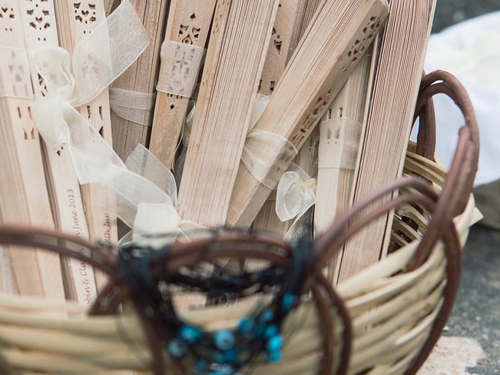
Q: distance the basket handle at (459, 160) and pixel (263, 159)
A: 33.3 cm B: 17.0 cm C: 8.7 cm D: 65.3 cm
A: B
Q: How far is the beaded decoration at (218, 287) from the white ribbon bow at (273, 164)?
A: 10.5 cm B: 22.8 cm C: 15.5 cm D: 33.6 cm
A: B
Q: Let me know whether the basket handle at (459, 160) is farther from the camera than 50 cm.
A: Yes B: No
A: A
